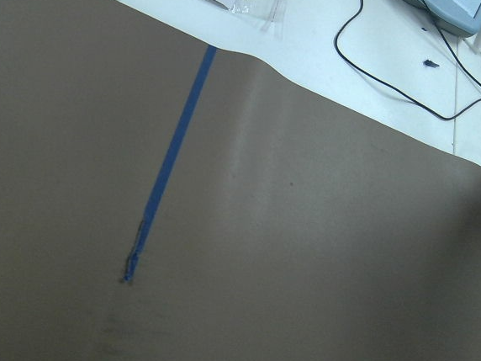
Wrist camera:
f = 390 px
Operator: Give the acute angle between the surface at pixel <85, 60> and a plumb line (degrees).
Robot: 90°
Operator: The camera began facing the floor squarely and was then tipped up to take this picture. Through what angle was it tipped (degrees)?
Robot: 27°
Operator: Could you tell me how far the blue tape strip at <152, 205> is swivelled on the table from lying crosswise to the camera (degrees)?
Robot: 75°
